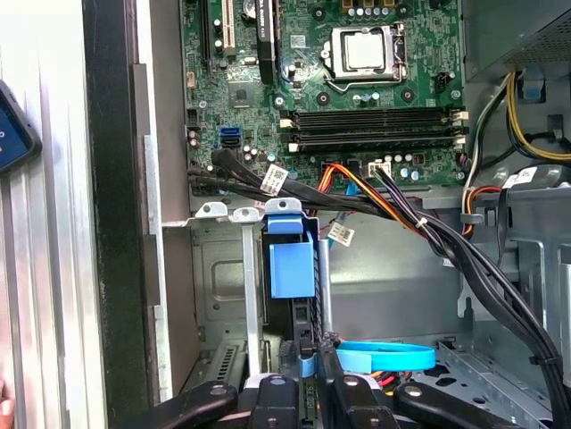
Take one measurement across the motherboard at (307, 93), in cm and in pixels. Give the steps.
Real size: about 24.5 cm
Opposite edges: (186, 93), (461, 93)
Size in pixels = 461 - 186 = 275 px
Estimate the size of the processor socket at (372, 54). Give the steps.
Real size: about 7.5 cm
Opposite edges: (322, 58), (405, 52)
Size in pixels = sqrt((405 - 322)^2 + (58 - 52)^2) = 83 px
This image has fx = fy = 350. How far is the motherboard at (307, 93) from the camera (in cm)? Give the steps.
Depth = focal length * real size / size in pixels = 350 * 24.5 / 275 = 31.2 cm
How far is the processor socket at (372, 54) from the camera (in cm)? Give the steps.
Depth = focal length * real size / size in pixels = 350 * 7.5 / 83 = 31.6 cm
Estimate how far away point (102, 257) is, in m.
0.151
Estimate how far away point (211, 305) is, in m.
0.324
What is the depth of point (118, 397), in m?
0.152
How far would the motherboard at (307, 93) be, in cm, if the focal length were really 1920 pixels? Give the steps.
Depth = focal length * real size / size in pixels = 1920 * 24.5 / 275 = 171.1 cm
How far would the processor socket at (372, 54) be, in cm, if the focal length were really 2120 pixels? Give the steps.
Depth = focal length * real size / size in pixels = 2120 * 7.5 / 83 = 191.6 cm
